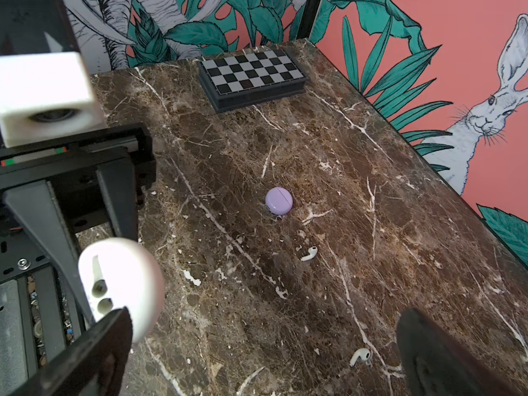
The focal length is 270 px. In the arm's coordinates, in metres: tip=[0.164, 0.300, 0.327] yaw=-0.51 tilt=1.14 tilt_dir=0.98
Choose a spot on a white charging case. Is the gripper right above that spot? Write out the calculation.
White charging case: at (121, 286)
Going straight down, the gripper lands at: (215, 375)
Offset right in the picture ≈ -0.057 m
Offset up in the picture ≈ 0.018 m
Picture right, in the arm's axes = (cos(yaw), sin(yaw)) = (cos(-0.51), sin(-0.51)) = (0.873, -0.488)
Picture up, in the arm's axes = (-sin(yaw), cos(yaw)) = (0.488, 0.873)
Move = offset right · picture right + offset up · picture up = -0.057 · (0.873, -0.488) + 0.018 · (0.488, 0.873) = (-0.041, 0.044) m
New position = tip + move = (0.164, 0.300) + (-0.041, 0.044) = (0.123, 0.344) m
Length of the move = √((-0.041)² + 0.044²) = 0.060 m
Lined up (within 0.02 m)? 0.060 ≥ 0.02, so no
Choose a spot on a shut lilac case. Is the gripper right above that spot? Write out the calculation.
Shut lilac case: at (279, 200)
Going straight down, the gripper lands at: (215, 375)
Offset right in the picture ≈ 0.086 m
Offset up in the picture ≈ 0.235 m
Picture right, in the arm's axes = (cos(yaw), sin(yaw)) = (cos(-0.51), sin(-0.51)) = (0.873, -0.488)
Picture up, in the arm's axes = (-sin(yaw), cos(yaw)) = (0.488, 0.873)
Move = offset right · picture right + offset up · picture up = 0.086 · (0.873, -0.488) + 0.235 · (0.488, 0.873) = (0.190, 0.163) m
New position = tip + move = (0.164, 0.300) + (0.190, 0.163) = (0.354, 0.463) m
Length of the move = √(0.190² + 0.163²) = 0.250 m
Lined up (within 0.02 m)? 0.250 ≥ 0.02, so no
